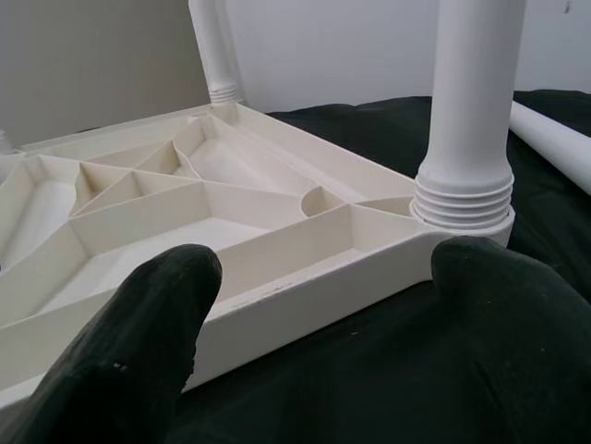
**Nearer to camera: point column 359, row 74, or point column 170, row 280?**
Point column 170, row 280.

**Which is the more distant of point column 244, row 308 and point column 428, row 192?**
Point column 428, row 192.

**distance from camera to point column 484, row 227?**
0.195 metres.

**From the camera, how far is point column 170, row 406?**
0.071 metres.

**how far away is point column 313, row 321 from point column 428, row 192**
0.093 metres.

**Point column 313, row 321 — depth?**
0.187 metres.

